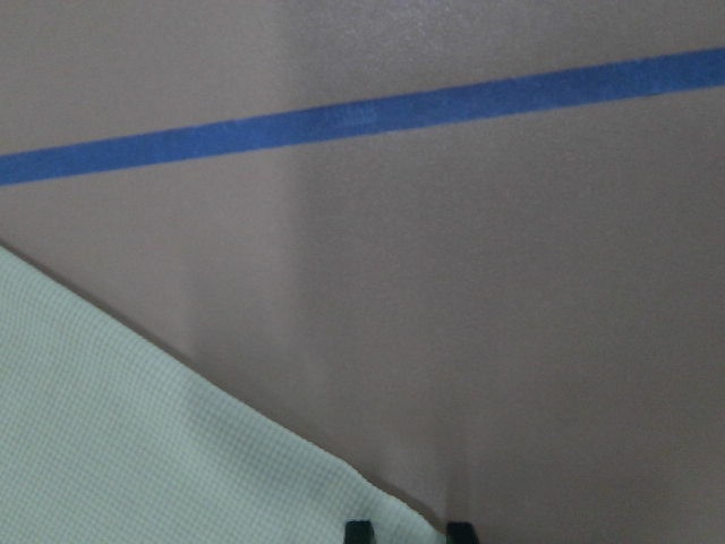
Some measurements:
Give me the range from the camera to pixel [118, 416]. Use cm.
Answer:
16.7 cm.
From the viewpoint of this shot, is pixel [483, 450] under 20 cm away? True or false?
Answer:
True.
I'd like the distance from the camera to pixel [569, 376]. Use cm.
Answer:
14.6 cm.
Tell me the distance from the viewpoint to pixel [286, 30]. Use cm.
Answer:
15.5 cm.
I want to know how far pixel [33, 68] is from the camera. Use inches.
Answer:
6.6 in.
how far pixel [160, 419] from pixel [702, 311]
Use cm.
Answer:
16.0 cm.
